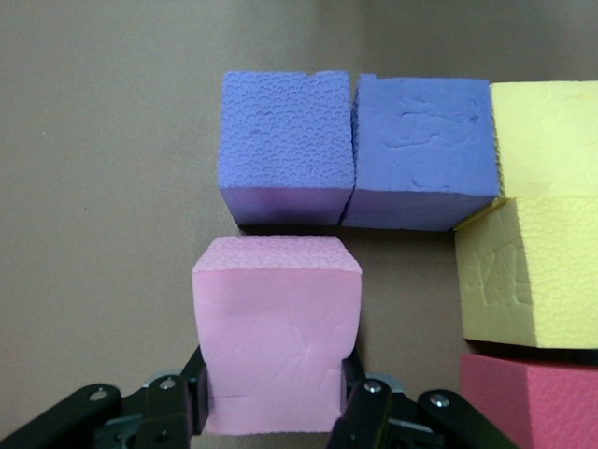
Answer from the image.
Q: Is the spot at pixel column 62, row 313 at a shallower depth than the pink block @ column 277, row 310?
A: No.
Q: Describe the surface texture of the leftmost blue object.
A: Bumpy and pebbled
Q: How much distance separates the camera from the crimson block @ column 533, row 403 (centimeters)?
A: Close to 13.3 centimetres.
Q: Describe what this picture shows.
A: A black gripper holds a light pink foam-like block near two blue blocks, two yellow blocks and a partly visible reddish-pink block on a plain grey-brown surface.
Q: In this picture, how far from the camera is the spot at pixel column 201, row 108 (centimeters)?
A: Roughly 23.3 centimetres.
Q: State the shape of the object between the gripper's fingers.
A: Roughly a cube
